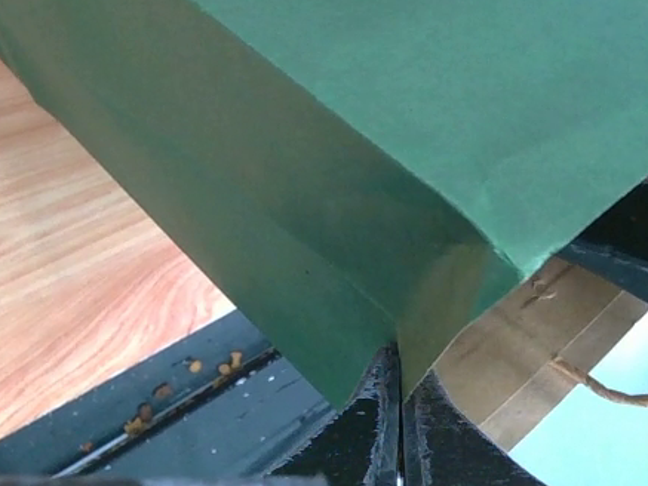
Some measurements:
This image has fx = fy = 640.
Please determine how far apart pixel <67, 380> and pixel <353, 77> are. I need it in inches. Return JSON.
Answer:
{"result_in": 10}
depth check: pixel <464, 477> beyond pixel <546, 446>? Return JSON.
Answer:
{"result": false}
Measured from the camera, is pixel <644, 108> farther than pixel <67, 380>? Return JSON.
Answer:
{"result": false}
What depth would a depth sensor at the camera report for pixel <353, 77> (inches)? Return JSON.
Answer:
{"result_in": 4}
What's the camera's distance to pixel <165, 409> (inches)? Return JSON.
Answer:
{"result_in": 14}
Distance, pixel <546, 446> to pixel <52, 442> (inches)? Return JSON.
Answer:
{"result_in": 14}
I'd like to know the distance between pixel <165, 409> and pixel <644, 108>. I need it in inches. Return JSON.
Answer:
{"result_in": 12}
